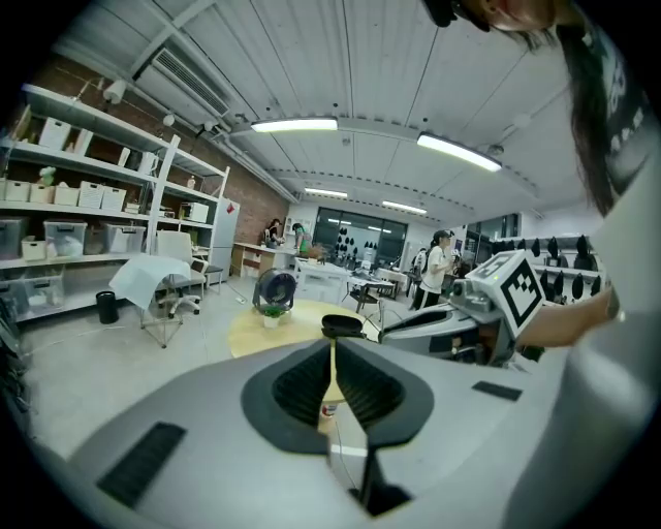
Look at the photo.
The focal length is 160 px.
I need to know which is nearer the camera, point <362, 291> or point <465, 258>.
Point <362, 291>.
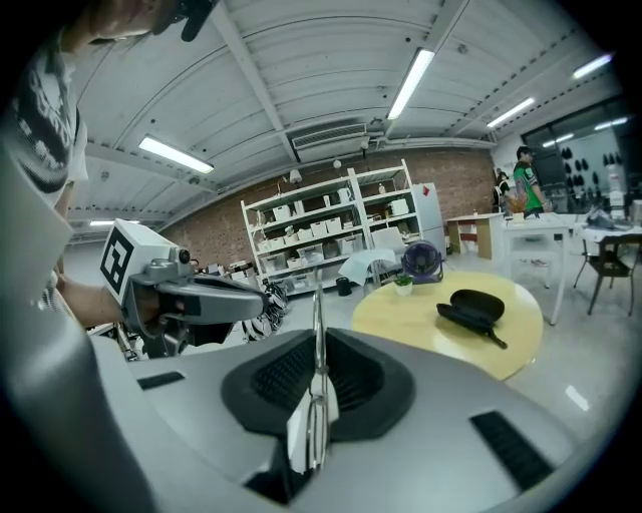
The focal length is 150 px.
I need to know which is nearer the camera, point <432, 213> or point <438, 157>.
Point <432, 213>.
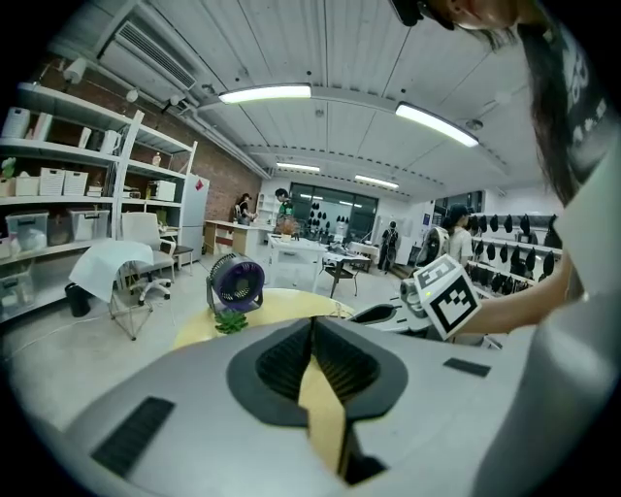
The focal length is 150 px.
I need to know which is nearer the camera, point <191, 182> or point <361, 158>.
Point <191, 182>.
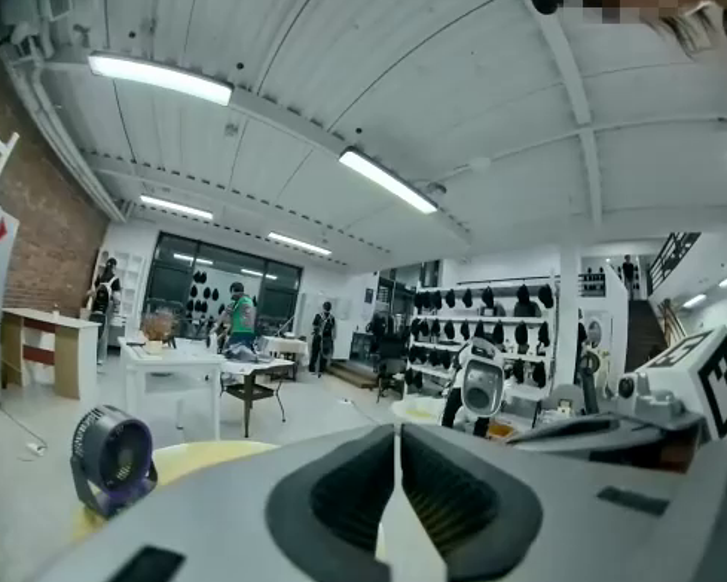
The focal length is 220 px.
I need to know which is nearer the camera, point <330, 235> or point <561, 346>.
Point <561, 346>.
